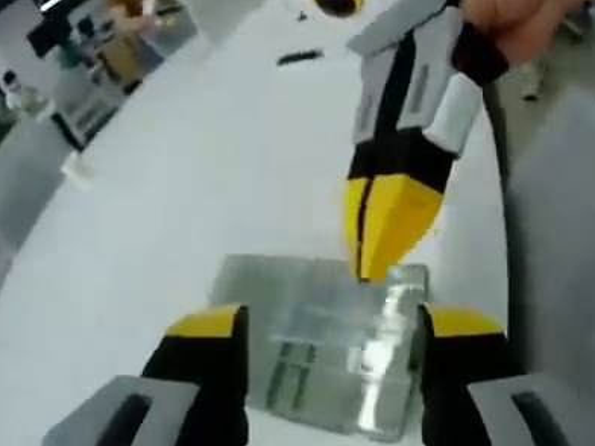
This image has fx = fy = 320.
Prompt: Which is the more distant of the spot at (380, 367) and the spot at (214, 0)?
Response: the spot at (214, 0)

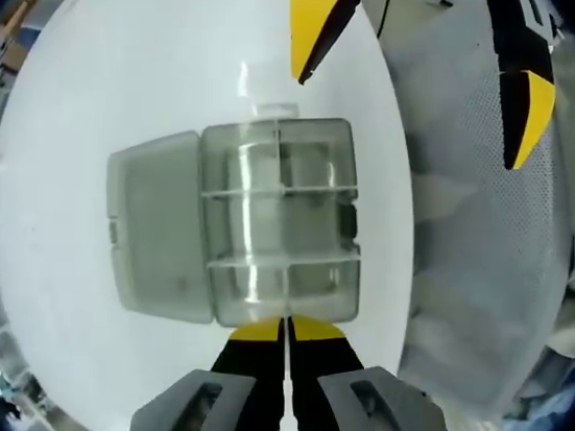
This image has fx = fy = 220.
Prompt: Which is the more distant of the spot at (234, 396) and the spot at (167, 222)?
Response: the spot at (167, 222)

